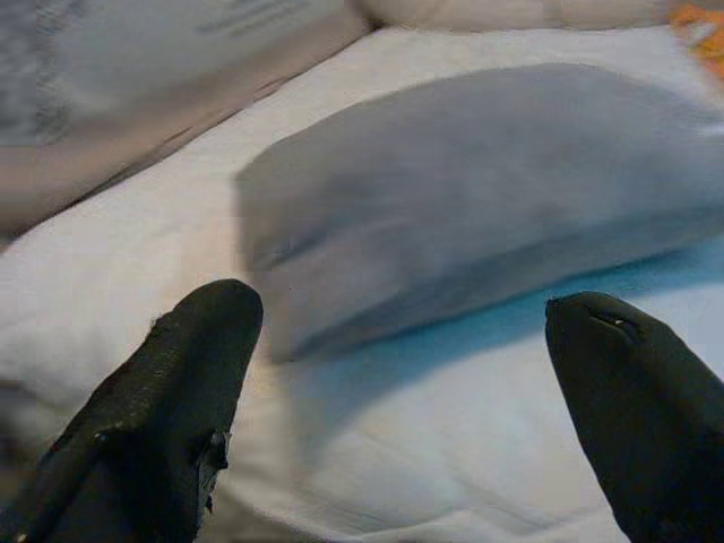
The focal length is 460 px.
Is it the pillow at (475, 204) or point (635, 442) that's closer to the camera?
Options: the pillow at (475, 204) | point (635, 442)
point (635, 442)
If I'm looking through this camera, how far away is point (11, 151)?
Options: 51.1 cm | 106.3 cm
51.1 cm
hey which is further back, point (462, 60) or point (410, 207)
Options: point (410, 207) | point (462, 60)
point (462, 60)
Do you think point (620, 523) or point (46, 79) is closer to the camera?
Options: point (620, 523) | point (46, 79)
point (620, 523)
How far is it from the pillow at (475, 204) over to point (620, 523)?
Options: 13.8 cm | 23.0 cm
23.0 cm
How far does point (115, 125) lie from the point of view of this shot?
Options: 126.2 cm | 260.7 cm | 61.1 cm
61.1 cm
